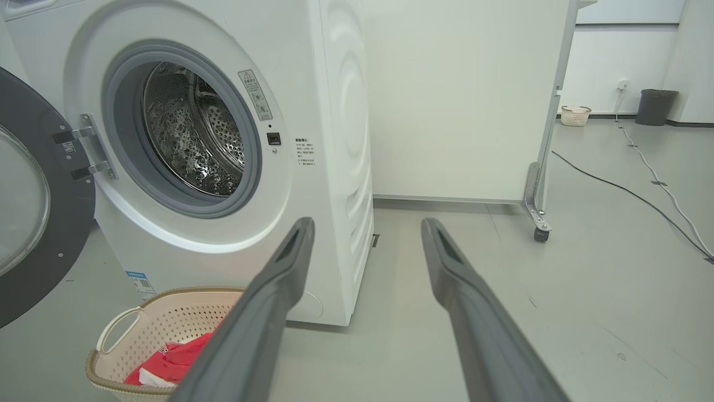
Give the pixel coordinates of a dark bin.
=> x=655, y=106
